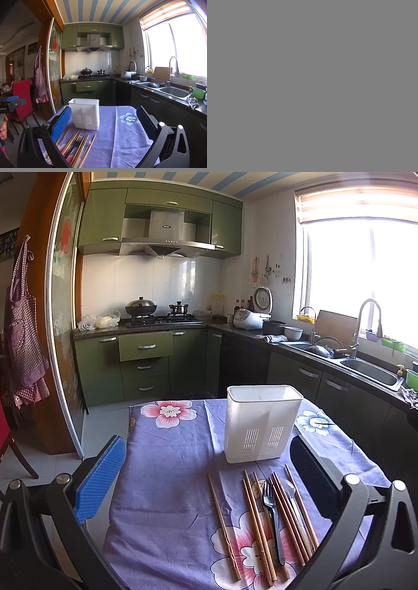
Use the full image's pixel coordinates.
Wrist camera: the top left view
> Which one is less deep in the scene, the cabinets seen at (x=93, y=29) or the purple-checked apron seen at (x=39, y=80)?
the purple-checked apron
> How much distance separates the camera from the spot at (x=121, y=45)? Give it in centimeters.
about 203.6 cm
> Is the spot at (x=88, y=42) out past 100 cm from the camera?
yes
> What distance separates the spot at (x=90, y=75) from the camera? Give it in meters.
about 2.188 m
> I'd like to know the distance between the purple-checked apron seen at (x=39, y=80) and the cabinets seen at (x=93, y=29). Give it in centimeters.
about 182.7 cm
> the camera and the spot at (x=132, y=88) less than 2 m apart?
yes
